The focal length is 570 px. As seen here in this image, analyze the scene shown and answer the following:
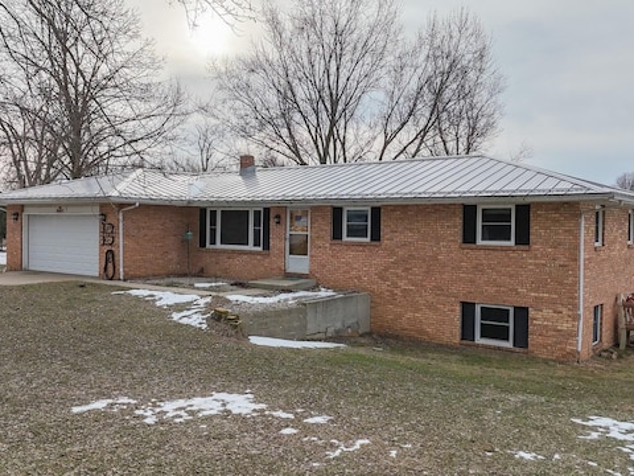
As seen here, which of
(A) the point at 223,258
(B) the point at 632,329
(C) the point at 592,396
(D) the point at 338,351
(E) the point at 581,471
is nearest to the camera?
(E) the point at 581,471

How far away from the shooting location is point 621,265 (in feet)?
47.9

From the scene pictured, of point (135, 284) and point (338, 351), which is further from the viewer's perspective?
point (135, 284)

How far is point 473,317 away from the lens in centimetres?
1323

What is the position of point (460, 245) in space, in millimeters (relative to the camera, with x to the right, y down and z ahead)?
(3289, 167, 13246)

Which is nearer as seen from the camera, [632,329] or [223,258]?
[632,329]

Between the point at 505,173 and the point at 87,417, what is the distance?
1093 cm

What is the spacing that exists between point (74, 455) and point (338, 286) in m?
11.0

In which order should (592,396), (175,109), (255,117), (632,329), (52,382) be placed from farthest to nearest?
(255,117)
(175,109)
(632,329)
(592,396)
(52,382)

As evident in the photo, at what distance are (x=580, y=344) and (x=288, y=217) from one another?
8.09 m

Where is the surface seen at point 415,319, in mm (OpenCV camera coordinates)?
(2387, 1974, 13979)

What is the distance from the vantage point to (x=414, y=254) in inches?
550

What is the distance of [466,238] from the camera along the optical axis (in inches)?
520

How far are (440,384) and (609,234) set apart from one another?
7661mm

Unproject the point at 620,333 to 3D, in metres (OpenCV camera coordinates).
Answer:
(7.38, 2.33, 14.15)

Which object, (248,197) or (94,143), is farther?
(94,143)

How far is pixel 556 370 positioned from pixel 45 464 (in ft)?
31.2

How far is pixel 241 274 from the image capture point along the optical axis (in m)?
17.2

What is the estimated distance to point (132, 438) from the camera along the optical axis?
5.01 m

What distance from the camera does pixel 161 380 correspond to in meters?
7.26

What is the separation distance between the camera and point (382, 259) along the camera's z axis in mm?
14497

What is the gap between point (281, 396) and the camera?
6.74 m

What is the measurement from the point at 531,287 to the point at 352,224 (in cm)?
482
